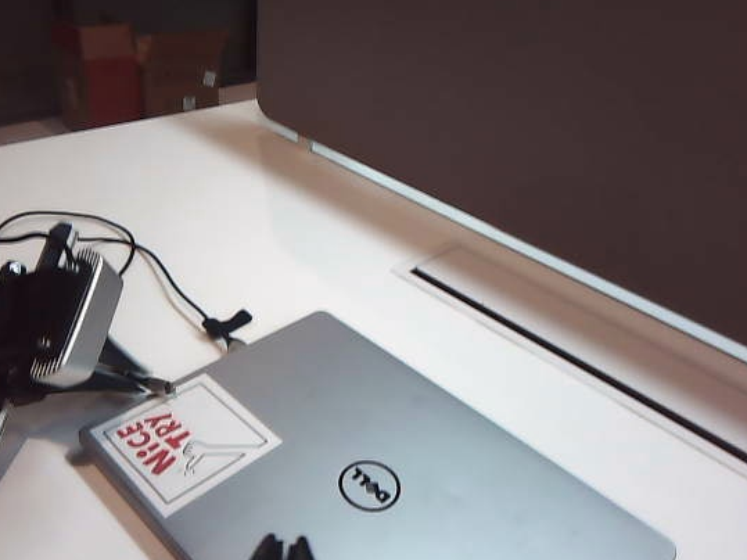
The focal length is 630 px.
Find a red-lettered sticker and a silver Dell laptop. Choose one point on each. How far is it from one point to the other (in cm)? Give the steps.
Red-lettered sticker: at (178, 445), depth ~ 41.7 cm
Silver Dell laptop: at (455, 541), depth ~ 38.2 cm
Offset in the image plane ~ 18.4 cm
Depth offset = 41.7 - 38.2 = 3.5 cm
Total distance = sqrt(offset in the image plane**2 + depth offset**2) = sqrt(18.4**2 + 3.5**2) = 18.7 cm
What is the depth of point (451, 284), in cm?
65.9
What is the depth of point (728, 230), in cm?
55.2
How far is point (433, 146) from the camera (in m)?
0.743
